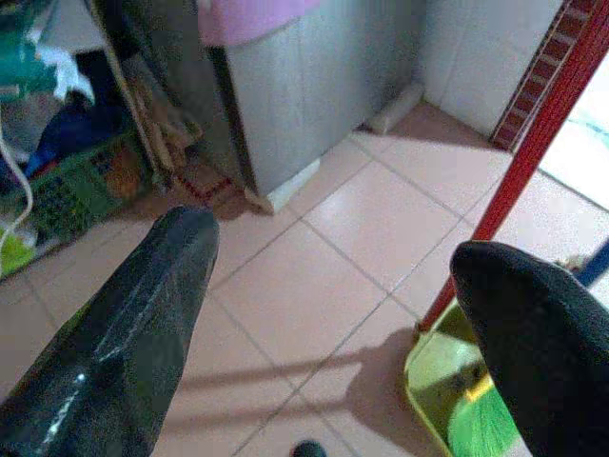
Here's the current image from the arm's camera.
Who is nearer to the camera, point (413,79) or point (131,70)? point (131,70)
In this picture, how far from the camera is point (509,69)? 951 millimeters
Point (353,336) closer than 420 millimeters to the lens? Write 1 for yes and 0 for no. 0
